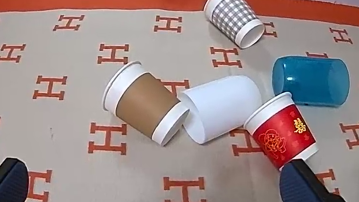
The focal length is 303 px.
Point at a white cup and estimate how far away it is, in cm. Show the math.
Location: (221, 107)
Endpoints: (209, 82), (231, 130)
Span in the image = √((231 - 209)² + (130 - 82)²) = 53 px
Real span ≈ 6.2 cm
Depth = focal length · real span / span in the image = 303 · 6.2 / 53 = 35.4 cm
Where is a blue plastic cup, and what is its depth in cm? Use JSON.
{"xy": [310, 81], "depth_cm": 36.3}
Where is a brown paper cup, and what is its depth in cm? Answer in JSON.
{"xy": [145, 105], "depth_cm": 32.3}
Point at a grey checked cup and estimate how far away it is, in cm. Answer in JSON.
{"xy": [233, 16], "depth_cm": 44.6}
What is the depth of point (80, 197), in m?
0.303
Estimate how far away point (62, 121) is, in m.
0.371
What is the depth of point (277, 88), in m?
0.389
